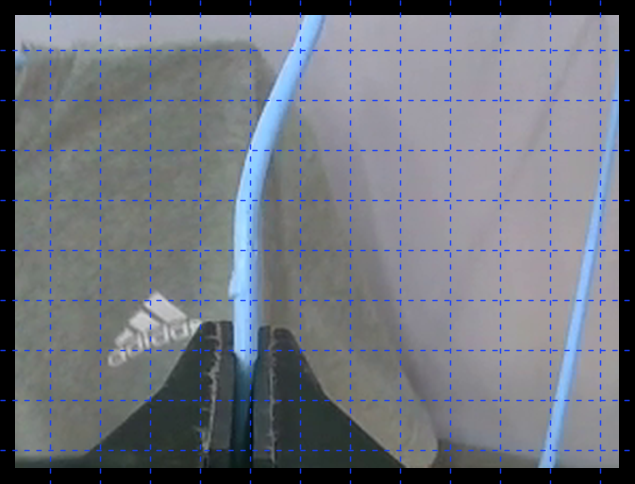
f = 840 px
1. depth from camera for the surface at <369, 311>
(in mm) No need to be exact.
485
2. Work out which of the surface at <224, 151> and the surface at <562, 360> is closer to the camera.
surface at <224, 151>
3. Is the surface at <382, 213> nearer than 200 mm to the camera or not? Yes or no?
no
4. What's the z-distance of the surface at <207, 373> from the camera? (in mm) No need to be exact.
118
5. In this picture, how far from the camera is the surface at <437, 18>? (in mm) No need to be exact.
379
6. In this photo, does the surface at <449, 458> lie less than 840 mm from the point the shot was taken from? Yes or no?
yes
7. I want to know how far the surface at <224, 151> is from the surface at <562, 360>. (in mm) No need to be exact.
268
